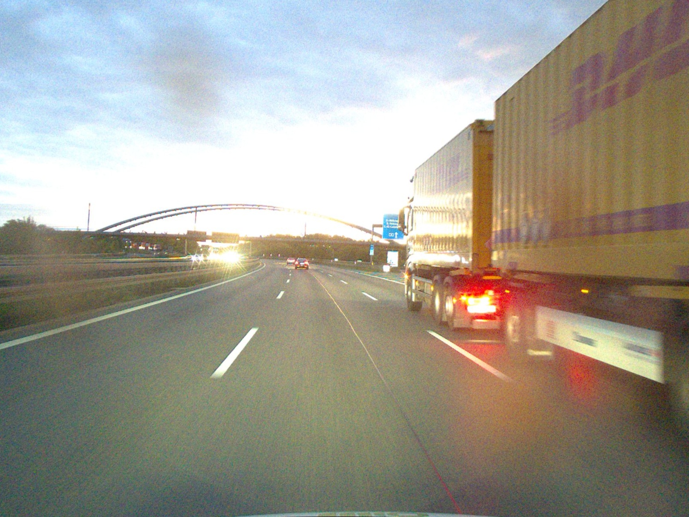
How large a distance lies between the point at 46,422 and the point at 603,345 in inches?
216

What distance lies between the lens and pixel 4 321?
14665 millimetres

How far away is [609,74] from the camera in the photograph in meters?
6.91

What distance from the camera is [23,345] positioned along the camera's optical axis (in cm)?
1160

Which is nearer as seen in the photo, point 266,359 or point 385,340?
point 266,359

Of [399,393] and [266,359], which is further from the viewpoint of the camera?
[266,359]

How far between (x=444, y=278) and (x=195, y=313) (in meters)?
7.03

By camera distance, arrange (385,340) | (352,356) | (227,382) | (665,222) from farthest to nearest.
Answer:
(385,340), (352,356), (227,382), (665,222)

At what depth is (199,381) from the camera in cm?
856

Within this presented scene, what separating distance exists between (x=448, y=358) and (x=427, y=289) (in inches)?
327

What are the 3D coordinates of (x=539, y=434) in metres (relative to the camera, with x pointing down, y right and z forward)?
(1.49, 1.73, 6.20)

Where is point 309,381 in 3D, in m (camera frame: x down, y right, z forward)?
(1.45, -0.43, 8.62)

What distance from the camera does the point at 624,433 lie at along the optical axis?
6202 mm

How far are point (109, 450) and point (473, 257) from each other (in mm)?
8499

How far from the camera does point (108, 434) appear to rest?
19.7 ft

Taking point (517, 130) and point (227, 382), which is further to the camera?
point (517, 130)

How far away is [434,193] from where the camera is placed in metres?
16.9

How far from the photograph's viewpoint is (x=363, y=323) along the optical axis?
16.4 metres

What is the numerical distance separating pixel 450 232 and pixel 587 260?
25.1 ft

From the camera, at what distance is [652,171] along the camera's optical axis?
6.06 m

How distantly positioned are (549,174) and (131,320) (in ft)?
36.1

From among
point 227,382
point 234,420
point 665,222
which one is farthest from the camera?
point 227,382

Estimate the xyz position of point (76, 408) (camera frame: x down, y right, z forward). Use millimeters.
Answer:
(1439, -2697, 6982)
